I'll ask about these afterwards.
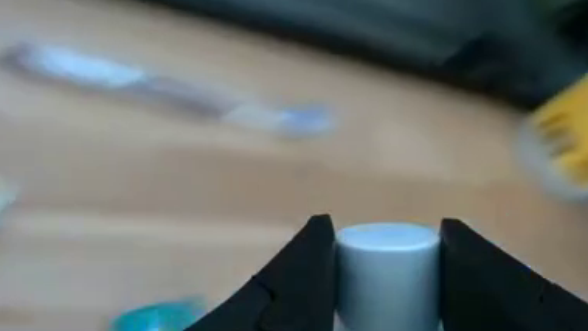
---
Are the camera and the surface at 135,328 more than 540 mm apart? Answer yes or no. no
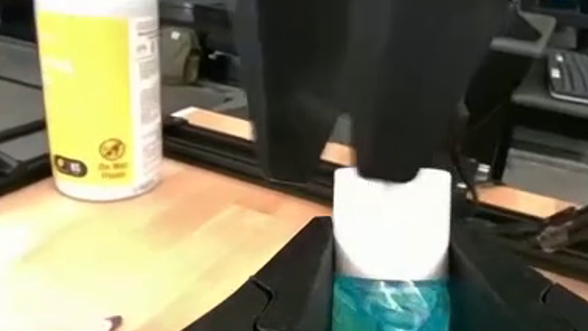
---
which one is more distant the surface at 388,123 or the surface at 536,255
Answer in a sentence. That would be the surface at 536,255.
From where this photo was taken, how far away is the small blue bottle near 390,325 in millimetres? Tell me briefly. Maybe 91 mm.
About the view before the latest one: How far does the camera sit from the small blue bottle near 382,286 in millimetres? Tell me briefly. Looks like 90 mm.
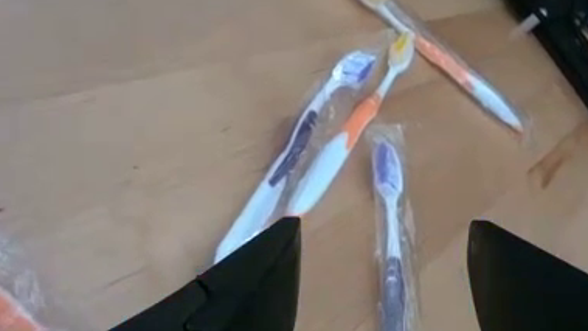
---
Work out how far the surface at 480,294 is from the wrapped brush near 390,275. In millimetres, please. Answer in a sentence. I get 154 mm.
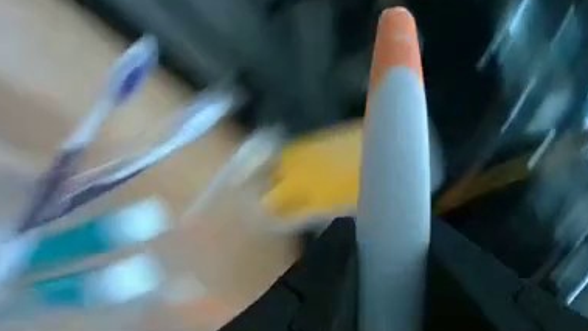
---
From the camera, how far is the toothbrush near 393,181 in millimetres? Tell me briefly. 93 mm or so.
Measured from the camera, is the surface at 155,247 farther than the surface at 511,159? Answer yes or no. no
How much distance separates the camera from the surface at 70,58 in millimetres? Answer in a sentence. It's 420 mm away.
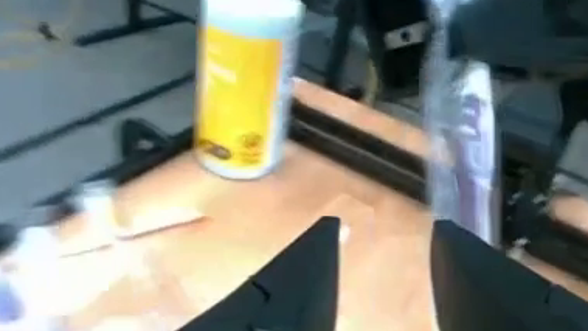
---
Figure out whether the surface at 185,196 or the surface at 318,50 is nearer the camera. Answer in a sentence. The nearer one is the surface at 185,196.
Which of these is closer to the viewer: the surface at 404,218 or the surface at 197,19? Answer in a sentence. The surface at 404,218 is closest.
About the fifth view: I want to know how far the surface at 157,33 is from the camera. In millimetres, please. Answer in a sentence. Its depth is about 3081 mm.
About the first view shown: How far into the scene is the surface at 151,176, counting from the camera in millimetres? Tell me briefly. Approximately 272 mm.
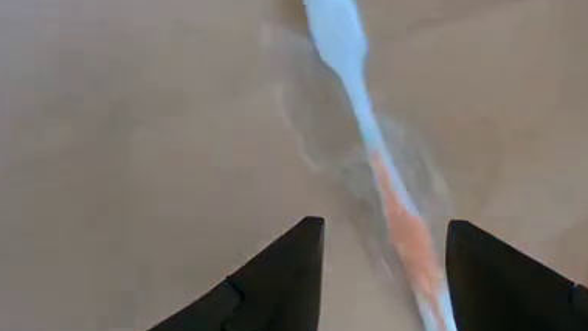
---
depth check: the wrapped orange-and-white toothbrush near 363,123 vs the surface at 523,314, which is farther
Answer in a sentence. The farther one is the wrapped orange-and-white toothbrush near 363,123.
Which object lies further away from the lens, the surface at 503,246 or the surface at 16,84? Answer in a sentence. The surface at 16,84 is further away.
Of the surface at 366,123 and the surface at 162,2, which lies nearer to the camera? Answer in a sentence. That's the surface at 162,2.
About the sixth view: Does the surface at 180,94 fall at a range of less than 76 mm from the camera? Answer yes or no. no
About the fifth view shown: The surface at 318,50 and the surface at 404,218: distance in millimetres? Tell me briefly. 2495 mm
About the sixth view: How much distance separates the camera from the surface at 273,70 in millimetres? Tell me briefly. 143 mm.
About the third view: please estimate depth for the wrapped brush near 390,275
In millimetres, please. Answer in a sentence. I'd estimate 245 mm.
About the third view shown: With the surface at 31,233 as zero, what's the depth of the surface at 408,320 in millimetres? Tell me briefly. Roughly 66 mm farther from the camera.
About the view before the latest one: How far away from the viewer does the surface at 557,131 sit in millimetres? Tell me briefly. 507 mm from the camera.
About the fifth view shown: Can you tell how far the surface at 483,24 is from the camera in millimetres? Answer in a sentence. It's roughly 157 mm from the lens.
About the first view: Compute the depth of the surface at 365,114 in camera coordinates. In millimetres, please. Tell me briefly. About 392 mm from the camera.
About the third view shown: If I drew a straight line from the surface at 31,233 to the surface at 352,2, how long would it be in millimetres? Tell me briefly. About 256 mm.
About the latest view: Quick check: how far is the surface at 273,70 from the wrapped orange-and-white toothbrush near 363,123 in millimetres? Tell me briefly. approx 33 mm
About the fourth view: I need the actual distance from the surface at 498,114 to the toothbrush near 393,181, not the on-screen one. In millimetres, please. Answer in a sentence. It comes to 3586 mm.
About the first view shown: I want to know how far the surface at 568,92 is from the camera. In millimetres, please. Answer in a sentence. The surface at 568,92 sits about 476 mm away.
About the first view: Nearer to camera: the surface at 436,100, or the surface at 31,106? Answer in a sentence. The surface at 31,106 is closer.
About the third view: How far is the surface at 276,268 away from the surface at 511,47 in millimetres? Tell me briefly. Best guess: 455 mm.
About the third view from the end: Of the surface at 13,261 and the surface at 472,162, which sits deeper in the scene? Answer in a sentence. The farther one is the surface at 472,162.
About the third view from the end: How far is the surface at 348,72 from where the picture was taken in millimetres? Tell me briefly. Maybe 3876 mm.
